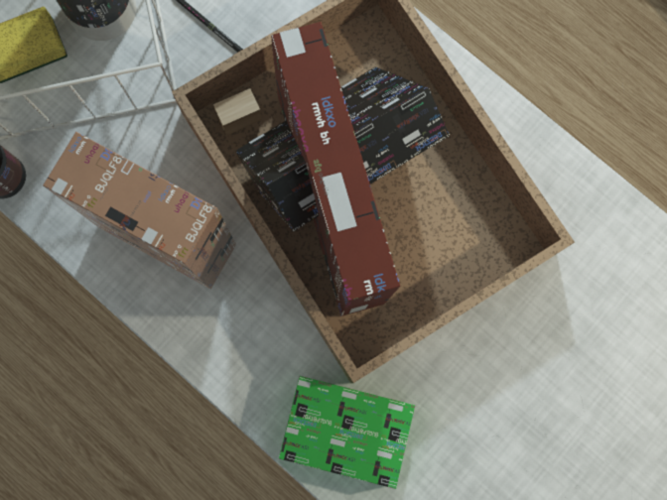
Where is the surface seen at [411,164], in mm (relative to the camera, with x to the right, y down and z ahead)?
(97, -107, 1067)

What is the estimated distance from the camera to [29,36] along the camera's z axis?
41.30 inches

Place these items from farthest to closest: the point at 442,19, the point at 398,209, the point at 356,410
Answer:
1. the point at 442,19
2. the point at 398,209
3. the point at 356,410

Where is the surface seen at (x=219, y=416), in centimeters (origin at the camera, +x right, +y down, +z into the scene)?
(-24.6, 36.0, 184.0)

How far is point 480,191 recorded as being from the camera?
106.3 centimetres

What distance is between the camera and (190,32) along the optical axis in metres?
1.090

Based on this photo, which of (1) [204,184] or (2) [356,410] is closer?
(2) [356,410]

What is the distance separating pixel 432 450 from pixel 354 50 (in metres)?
0.507

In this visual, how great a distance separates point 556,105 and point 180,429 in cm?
111.6

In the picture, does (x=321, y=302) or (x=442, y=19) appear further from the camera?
(x=442, y=19)

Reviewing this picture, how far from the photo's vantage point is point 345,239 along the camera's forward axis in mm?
854

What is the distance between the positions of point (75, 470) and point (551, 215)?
1.261 meters

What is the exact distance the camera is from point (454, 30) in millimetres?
1994

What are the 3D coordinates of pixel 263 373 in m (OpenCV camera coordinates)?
(-0.084, 0.149, 1.024)

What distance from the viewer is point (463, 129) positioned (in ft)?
3.527

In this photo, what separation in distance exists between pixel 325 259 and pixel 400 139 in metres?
0.191

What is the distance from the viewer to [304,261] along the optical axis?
1.043 meters

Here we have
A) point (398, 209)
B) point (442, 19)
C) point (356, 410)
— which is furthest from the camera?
point (442, 19)

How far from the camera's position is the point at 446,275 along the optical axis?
3.430 ft

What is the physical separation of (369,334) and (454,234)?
0.531 feet

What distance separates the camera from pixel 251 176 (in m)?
1.014

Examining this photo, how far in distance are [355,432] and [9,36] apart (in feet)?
2.109
